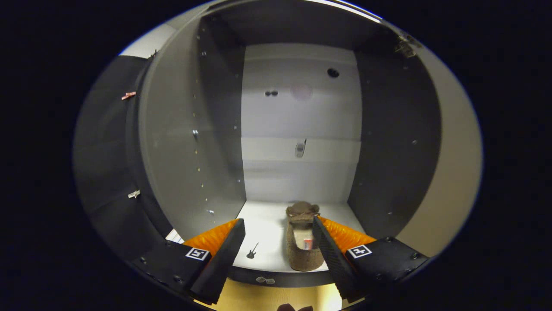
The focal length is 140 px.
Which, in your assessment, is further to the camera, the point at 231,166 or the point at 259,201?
the point at 259,201

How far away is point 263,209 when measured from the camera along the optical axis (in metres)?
0.411

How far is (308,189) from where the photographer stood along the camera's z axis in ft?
1.409

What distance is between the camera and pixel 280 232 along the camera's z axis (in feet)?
1.012

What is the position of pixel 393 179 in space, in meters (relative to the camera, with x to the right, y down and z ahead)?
(0.232, 0.043, 0.217)

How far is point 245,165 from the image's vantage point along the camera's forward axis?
16.77 inches

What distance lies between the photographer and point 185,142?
0.167 metres

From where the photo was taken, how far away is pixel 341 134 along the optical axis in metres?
0.368

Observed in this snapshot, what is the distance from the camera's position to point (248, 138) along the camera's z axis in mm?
400

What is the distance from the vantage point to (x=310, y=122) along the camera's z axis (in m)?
0.370

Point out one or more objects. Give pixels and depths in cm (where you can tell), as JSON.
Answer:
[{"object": "open grey-walled shoe cabinet", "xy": [173, 142], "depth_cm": 14.2}, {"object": "suede slipper", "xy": [304, 241]}]

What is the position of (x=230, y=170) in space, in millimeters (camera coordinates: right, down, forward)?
(-121, 26, 333)

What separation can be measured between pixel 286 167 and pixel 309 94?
24.9 cm

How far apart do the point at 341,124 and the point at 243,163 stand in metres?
0.318

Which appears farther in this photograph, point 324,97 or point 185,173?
point 324,97

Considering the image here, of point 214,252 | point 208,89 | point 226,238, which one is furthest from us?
point 208,89

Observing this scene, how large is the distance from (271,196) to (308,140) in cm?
23.6

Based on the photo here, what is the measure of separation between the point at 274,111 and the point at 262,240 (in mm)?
381
